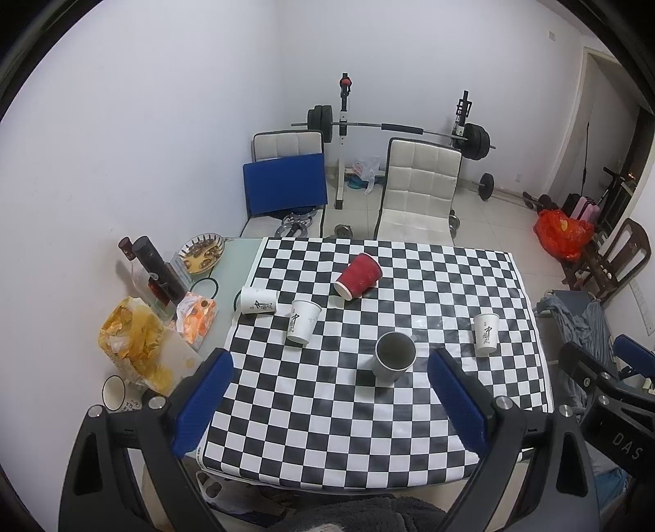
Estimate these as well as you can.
How much farther from the viewer is the surface at x=518, y=238 than the surface at x=152, y=413?
[A] 3.3 ft [B] 6.0 ft
[B] 6.0 ft

Please tell me the depth of the surface at x=297, y=168 as seen from the camera.
[A] 6.6 ft [B] 4.1 ft
[B] 4.1 ft

Estimate depth: the surface at x=418, y=379.
[A] 1.1 ft [B] 1.7 ft [C] 0.5 ft [D] 0.7 ft
[B] 1.7 ft

